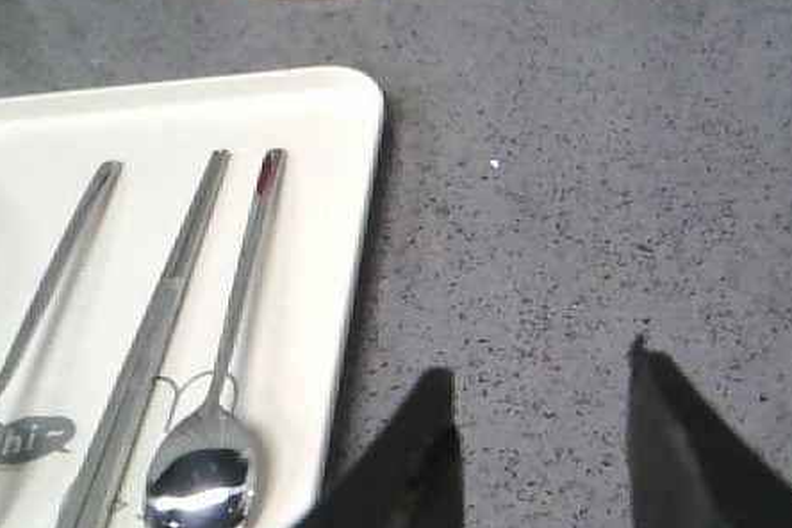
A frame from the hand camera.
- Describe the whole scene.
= A white tray with rounded corners sits on a speckled grey surface, holding a metal spoon, a pair of metal chopsticks and another slim metal utensil. The tray has a printed design that includes the word "hi~" in a grey bubble. Two blurry dark gripper fingers reach in from the bottom edge.
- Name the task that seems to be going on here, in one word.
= Tidying
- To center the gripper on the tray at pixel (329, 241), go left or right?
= left
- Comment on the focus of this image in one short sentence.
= The picture is a little soft and grainy, and the dark shapes at the bottom edge are clearly blurred.
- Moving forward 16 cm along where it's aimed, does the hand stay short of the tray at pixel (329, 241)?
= Yes.
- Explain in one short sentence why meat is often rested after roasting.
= Resting lets the juices settle back through the meat, so less runs out when it is cut.
